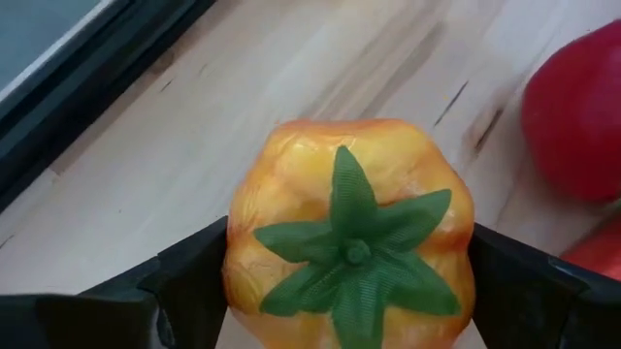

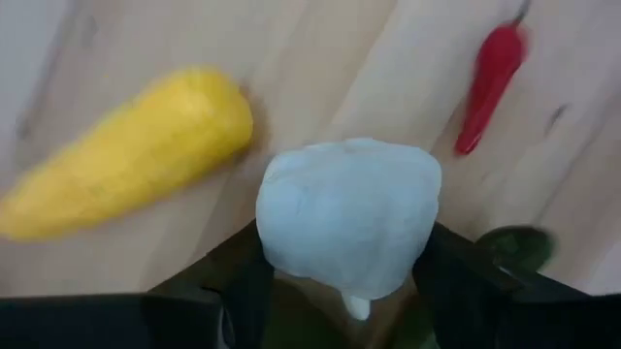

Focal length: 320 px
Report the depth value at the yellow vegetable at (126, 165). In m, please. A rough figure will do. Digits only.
0.11

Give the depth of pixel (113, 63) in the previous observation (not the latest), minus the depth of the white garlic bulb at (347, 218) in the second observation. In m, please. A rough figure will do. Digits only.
0.05

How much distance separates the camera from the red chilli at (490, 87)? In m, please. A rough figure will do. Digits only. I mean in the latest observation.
0.12

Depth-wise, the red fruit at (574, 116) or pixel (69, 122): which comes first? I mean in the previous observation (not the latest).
red fruit at (574, 116)

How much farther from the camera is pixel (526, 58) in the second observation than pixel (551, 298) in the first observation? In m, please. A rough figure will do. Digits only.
0.06

